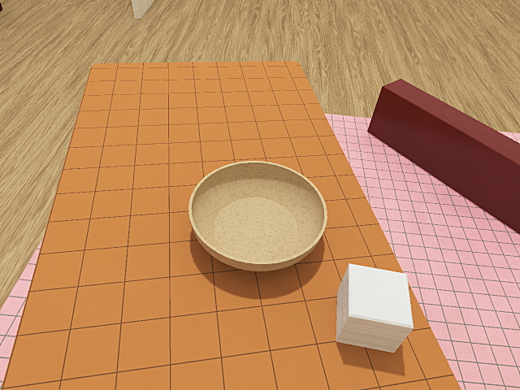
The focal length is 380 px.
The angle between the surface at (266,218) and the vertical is 90°.
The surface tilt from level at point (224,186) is 53°.
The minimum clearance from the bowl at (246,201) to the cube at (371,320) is 4cm.
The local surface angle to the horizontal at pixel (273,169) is 81°.
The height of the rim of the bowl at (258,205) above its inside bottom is 3cm.
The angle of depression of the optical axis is 46°.
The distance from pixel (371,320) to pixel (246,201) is 19cm.
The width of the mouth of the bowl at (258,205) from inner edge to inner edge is 13cm.
